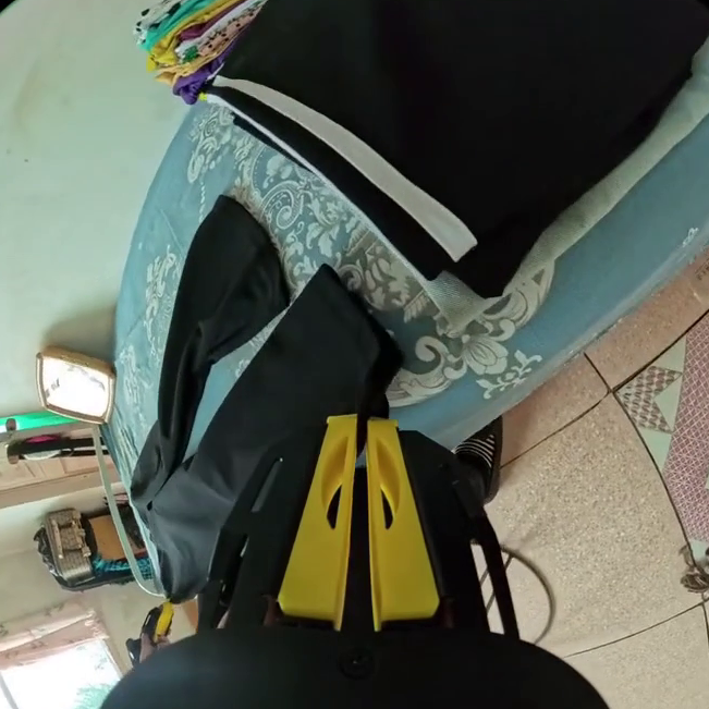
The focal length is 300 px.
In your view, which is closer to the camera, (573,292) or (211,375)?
(573,292)

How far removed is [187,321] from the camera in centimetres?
39.8

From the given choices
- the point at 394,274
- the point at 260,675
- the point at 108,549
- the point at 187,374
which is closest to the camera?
the point at 260,675

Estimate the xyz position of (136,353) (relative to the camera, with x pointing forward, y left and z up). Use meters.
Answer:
(0.715, 0.585, 0.033)

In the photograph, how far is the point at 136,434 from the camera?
2.508 ft

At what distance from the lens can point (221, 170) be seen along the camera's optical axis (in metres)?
0.426

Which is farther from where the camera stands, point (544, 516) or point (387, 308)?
point (544, 516)

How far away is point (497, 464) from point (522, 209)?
59.1cm

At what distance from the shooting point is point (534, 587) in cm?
51.0

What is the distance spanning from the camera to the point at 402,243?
0.125 meters

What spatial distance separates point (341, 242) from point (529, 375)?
7.08 inches

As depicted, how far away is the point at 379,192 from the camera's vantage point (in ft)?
0.419

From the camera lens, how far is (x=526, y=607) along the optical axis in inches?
20.09

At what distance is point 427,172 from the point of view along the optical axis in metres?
0.120

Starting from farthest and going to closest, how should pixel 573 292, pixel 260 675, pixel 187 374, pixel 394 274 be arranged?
pixel 187 374 > pixel 394 274 > pixel 573 292 > pixel 260 675

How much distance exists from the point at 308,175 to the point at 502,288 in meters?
0.246

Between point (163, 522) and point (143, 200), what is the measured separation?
861 millimetres

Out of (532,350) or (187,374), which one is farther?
(187,374)

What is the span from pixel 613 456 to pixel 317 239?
0.647m

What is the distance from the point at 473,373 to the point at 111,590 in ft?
11.129

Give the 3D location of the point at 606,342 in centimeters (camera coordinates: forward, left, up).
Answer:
(47.7, -48.0, 5.2)

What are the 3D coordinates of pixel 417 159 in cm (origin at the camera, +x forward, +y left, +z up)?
(12.1, -2.6, 8.6)

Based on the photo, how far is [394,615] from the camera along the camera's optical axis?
0.156 feet
